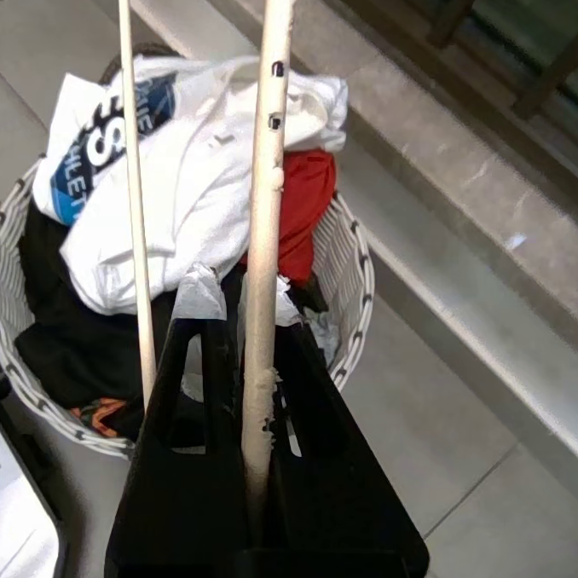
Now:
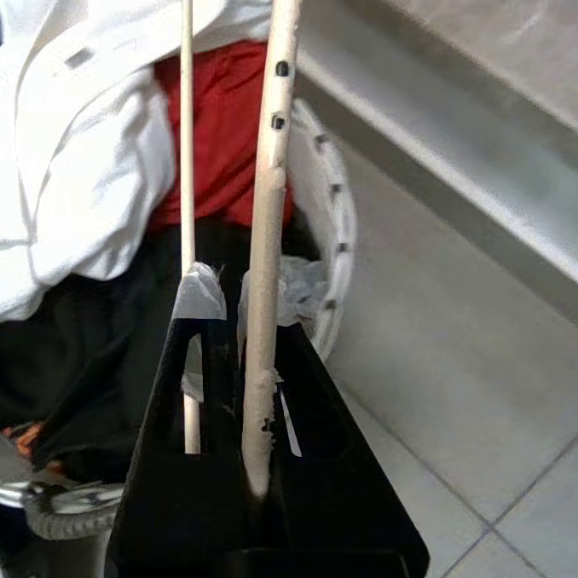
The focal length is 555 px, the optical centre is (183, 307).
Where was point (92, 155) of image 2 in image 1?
[223, 204]
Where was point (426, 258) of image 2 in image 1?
[375, 333]
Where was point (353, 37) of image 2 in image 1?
[351, 160]
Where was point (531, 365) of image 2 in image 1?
[447, 424]
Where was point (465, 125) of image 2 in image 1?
[422, 236]
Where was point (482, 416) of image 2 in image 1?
[410, 460]
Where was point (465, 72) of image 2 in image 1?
[434, 199]
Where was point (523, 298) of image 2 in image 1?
[444, 373]
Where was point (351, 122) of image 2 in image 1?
hidden
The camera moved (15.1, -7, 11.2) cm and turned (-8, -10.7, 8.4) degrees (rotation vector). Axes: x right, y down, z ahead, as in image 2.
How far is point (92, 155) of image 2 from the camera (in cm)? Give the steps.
In image 1: (223, 204)
Lens distortion: small
With the camera's turn undone = (223, 204) rotated by (8, 10.7, -8.4) degrees = (311, 104)
Disparity in x = 311 - 92 = 219 px
Pixels from centre = 311 - 183 = 128 px
Depth = (focal length * move right - pixels from centre * move ahead) / disparity = (555 * 15.1 - 128 * 11.2) / 219 = (8380.5 - 1433.6) / 219 = 6946.9 / 219 = 31.7 cm
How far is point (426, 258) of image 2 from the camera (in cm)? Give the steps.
In image 1: (375, 333)
Lens distortion: small
With the camera's turn undone = (375, 333) rotated by (8, 10.7, -8.4) degrees = (498, 215)
Disparity in x = 498 - 426 = 72 px
Pixels from centre = 498 - 183 = 315 px
Depth = (focal length * move right - pixels from centre * move ahead) / disparity = (555 * 15.1 - 315 * 11.2) / 72 = (8380.5 - 3528) / 72 = 4852.5 / 72 = 67.4 cm
